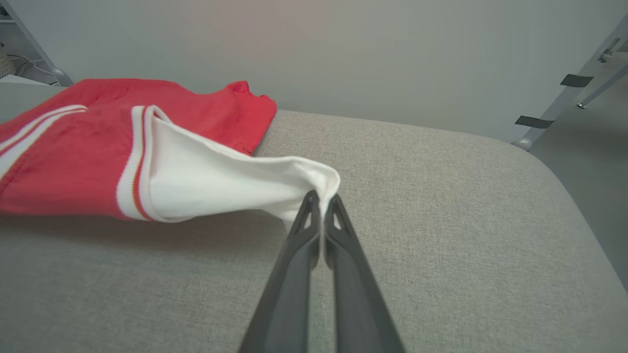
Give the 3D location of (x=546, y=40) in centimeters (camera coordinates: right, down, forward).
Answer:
(36.4, -21.2, 35.4)

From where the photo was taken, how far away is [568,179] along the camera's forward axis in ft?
2.570

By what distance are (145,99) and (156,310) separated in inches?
11.33

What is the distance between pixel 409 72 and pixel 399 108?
7.6cm

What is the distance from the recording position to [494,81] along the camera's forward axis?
419 mm

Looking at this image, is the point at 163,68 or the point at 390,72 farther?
the point at 163,68

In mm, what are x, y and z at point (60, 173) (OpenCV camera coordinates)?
(-136, -1, 123)

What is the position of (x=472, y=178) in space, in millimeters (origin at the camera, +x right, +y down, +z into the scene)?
(173, 3, 258)

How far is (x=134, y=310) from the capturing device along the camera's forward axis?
15.8 centimetres

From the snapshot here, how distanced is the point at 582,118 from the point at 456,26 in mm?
1194

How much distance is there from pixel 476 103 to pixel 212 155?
51.6 cm

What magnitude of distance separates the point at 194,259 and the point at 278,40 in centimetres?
40.7

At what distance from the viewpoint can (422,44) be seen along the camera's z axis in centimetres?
39.7

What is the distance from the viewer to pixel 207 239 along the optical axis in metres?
0.192

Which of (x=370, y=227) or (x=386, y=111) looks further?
(x=386, y=111)

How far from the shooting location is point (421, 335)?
15.9 cm

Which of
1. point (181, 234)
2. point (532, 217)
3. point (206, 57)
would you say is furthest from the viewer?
point (206, 57)

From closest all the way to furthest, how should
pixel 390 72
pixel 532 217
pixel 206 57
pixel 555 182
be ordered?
pixel 532 217
pixel 555 182
pixel 390 72
pixel 206 57

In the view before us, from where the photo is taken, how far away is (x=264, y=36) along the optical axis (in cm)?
43.7

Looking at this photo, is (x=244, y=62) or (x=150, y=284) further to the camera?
(x=244, y=62)

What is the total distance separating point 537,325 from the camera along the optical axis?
16.8 cm

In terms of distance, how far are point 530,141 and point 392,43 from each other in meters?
0.370

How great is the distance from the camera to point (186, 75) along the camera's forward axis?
53.6cm
